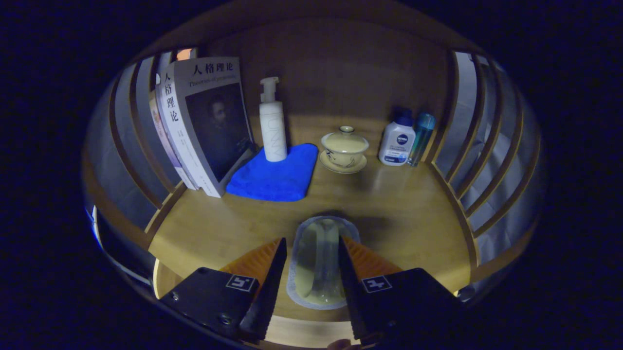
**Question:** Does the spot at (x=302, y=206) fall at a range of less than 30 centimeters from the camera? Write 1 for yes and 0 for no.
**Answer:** 1

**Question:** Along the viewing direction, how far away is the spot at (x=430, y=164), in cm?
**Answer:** Roughly 28.5 centimeters.

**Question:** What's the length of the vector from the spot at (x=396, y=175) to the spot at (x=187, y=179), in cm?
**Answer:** Roughly 39.8 centimeters.

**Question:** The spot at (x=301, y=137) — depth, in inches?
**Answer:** Roughly 12.3 inches.

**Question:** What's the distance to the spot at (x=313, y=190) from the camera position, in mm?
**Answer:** Roughly 245 millimeters.

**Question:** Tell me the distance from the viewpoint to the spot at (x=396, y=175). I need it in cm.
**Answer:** Roughly 27.4 centimeters.

